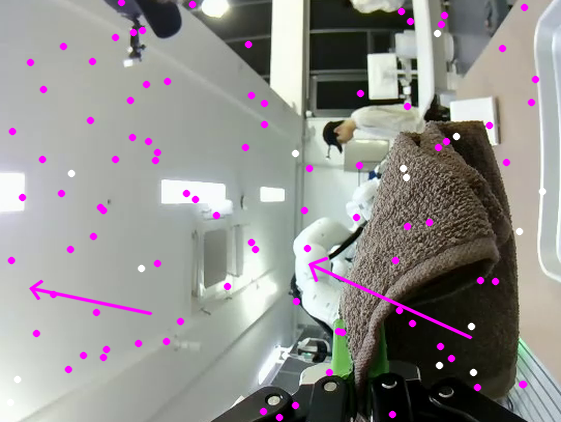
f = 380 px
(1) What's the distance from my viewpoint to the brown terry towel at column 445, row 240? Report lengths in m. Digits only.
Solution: 0.11
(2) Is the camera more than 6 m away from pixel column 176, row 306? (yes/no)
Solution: no
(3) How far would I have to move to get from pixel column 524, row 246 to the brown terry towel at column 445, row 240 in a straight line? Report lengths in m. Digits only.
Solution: 0.58
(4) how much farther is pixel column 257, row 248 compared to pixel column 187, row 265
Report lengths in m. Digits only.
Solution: 1.52
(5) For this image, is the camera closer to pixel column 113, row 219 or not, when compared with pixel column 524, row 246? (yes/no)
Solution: no
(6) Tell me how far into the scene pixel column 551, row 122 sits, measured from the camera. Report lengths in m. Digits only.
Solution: 0.42
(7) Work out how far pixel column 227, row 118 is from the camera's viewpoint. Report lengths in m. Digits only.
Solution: 3.77
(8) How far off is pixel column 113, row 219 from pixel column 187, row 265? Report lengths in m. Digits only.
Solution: 0.98
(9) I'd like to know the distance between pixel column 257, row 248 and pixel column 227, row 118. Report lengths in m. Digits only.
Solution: 1.62
